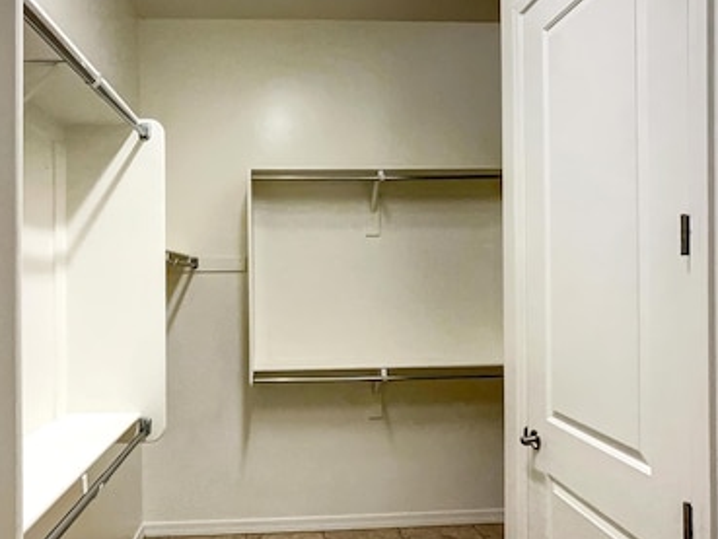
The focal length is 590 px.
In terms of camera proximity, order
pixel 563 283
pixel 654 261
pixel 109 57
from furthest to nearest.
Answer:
pixel 109 57 > pixel 563 283 > pixel 654 261

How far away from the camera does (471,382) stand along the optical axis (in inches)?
122

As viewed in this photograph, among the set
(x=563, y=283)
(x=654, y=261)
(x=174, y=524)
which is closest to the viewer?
(x=654, y=261)

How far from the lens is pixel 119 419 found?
1710 mm

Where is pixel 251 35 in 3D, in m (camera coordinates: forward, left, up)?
(2.92, 0.55, 1.18)

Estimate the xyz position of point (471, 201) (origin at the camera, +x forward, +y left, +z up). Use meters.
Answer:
(3.09, -0.57, 0.35)

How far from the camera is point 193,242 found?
9.46 ft

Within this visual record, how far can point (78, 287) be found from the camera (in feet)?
5.70

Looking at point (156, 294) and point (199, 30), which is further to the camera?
point (199, 30)

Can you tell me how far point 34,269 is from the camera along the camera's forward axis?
5.11 ft

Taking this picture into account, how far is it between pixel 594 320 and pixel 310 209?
1.72 m

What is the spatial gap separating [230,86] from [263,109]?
0.20 metres

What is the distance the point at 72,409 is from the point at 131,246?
0.53 metres

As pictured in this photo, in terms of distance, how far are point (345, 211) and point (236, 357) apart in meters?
0.92

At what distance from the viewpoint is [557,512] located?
5.58 ft

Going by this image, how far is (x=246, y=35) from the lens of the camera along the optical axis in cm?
292

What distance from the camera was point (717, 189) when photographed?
109 cm

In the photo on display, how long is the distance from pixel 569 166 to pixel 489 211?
1.51 metres

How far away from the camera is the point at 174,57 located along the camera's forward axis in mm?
2870

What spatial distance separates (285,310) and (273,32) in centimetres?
141

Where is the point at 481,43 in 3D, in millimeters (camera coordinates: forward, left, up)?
(3110, -622, 1173)

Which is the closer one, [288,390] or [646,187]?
[646,187]

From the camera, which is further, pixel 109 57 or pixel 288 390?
pixel 288 390
